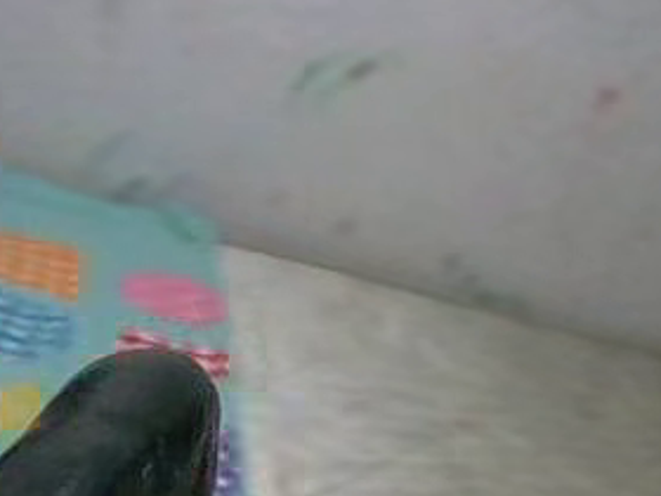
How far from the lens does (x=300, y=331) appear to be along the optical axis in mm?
1225

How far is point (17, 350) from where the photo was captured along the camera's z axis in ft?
3.142

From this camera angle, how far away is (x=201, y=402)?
0.096 metres

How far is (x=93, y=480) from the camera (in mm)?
73

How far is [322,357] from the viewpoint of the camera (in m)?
1.171

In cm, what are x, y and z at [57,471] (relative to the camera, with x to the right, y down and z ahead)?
(-2.0, 1.7, 7.4)

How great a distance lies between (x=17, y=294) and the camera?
1056mm

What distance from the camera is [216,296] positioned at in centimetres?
121.9

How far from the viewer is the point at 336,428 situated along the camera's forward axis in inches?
39.89

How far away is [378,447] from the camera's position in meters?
1.003

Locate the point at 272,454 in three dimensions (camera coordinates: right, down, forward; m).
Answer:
(-0.053, 0.200, 0.930)
